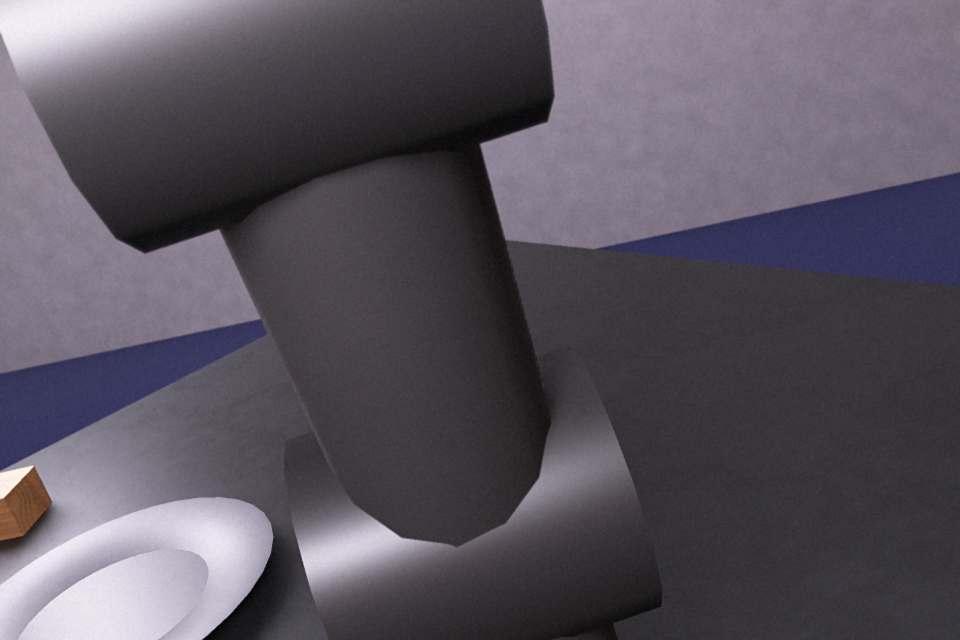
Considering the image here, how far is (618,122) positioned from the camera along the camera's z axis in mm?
3236

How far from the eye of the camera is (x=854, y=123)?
3.10m

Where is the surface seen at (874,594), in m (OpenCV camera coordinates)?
(0.192, 0.134, 0.515)

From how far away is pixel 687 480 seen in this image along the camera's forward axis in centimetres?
65.5

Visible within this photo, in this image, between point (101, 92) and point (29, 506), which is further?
point (29, 506)

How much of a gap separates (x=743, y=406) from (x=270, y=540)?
331 mm

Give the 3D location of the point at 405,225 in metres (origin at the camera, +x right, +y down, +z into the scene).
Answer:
(-0.018, -0.023, 0.257)

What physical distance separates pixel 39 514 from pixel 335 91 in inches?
30.82

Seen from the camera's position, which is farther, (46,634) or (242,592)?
(46,634)

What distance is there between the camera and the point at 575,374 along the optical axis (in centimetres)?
34.8

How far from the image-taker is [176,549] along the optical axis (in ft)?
2.49

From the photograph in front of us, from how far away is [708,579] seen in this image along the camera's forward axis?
0.56 meters

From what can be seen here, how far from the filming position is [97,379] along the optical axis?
3.69 metres

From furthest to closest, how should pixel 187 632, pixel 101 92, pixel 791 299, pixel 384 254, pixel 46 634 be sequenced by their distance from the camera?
pixel 791 299, pixel 46 634, pixel 187 632, pixel 384 254, pixel 101 92

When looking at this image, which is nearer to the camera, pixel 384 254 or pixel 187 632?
pixel 384 254

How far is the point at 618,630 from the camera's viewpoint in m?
0.55

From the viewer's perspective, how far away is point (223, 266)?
3723mm

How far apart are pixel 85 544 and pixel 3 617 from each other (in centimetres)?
7.9

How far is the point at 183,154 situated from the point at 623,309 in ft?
2.42

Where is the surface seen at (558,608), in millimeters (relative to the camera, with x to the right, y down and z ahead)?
(25, 92, 337)

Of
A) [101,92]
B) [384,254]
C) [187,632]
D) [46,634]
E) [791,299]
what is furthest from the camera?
[791,299]

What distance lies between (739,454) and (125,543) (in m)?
0.45

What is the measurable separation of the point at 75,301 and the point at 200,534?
134.43 inches
